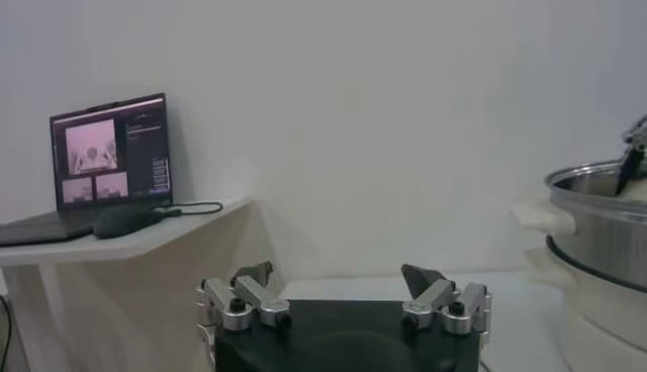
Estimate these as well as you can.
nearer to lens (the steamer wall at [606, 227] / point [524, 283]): The steamer wall at [606, 227]
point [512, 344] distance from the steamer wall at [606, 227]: 23.0 centimetres
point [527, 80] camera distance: 60.1 centimetres
